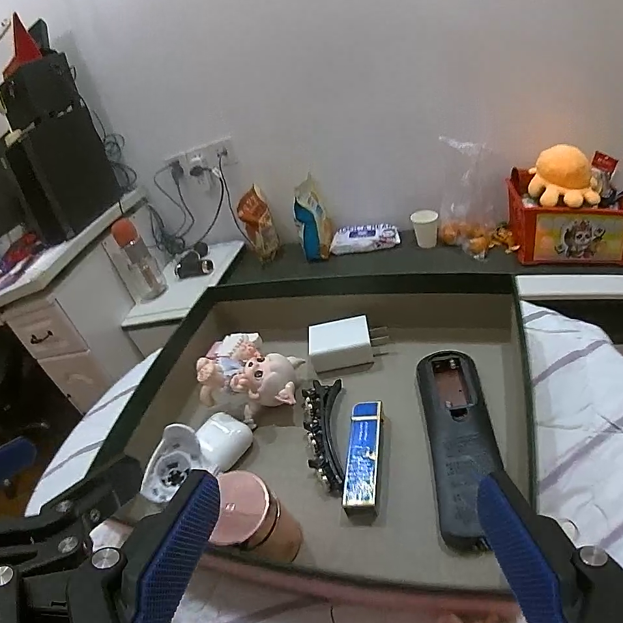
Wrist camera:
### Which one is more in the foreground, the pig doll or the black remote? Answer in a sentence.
I'd say the black remote.

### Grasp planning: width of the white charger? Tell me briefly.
5.0 cm, roughly.

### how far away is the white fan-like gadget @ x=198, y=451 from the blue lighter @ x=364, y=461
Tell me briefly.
10.8 cm

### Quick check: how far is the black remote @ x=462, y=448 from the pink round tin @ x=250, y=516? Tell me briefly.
Around 13.2 cm.

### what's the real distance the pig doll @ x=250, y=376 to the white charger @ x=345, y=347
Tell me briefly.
7.7 cm or so.

